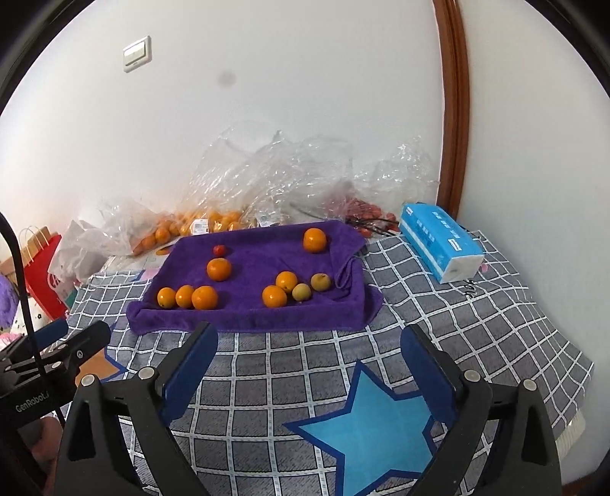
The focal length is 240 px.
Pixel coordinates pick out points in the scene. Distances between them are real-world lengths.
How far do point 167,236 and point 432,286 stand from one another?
568 millimetres

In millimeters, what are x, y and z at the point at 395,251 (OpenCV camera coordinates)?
(148, -15, 388)

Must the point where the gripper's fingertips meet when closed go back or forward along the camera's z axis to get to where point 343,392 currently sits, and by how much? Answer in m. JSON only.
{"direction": "forward", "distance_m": 0.088}

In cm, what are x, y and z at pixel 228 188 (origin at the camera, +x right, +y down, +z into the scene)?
(-17.8, -15.7, 48.1)

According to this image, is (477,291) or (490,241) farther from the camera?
(490,241)

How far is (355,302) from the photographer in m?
0.275

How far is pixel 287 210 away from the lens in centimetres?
44.6

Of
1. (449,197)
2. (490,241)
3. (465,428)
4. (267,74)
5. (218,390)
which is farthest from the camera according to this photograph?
(449,197)

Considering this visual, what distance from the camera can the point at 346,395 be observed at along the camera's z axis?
21.3 centimetres

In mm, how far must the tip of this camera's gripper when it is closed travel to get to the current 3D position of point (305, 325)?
160

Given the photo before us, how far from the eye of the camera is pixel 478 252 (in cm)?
30.0

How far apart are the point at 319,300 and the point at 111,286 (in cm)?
44.2

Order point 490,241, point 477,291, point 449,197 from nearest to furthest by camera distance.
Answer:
point 477,291, point 490,241, point 449,197

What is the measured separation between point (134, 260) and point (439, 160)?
83.2cm

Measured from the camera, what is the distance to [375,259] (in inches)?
15.18

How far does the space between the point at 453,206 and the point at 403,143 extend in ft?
0.847

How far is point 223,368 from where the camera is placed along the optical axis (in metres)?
0.247

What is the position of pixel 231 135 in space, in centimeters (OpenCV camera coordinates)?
(-18.0, -29.0, 47.3)

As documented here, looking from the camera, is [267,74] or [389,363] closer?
[389,363]

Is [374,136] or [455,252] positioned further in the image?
[374,136]

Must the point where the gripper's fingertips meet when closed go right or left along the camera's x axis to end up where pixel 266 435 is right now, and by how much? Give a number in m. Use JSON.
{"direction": "left", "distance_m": 0.042}

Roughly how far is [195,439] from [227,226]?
1.329ft

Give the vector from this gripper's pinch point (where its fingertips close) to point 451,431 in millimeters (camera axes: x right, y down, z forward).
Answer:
(37, 10, -87)

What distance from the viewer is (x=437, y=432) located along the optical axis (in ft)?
0.519

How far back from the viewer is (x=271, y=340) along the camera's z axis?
0.281m

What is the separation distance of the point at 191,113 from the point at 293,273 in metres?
0.453

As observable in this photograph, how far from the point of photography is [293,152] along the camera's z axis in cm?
36.3
